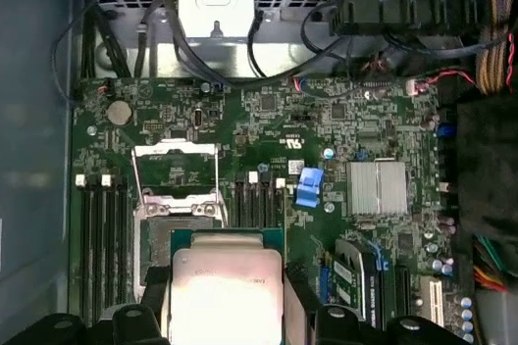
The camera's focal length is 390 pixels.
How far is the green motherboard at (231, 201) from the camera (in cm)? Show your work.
Actual span ≈ 30.0 cm
Edges: (71, 199), (439, 204)
Span in pixels = sqrt((439 - 71)^2 + (204 - 199)^2) = 368 px
Distance = focal length * actual span / span in pixels = 390 * 30.0 / 368 = 31.8 cm
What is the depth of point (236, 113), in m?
0.323
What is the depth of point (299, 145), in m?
0.320
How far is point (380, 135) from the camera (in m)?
0.320
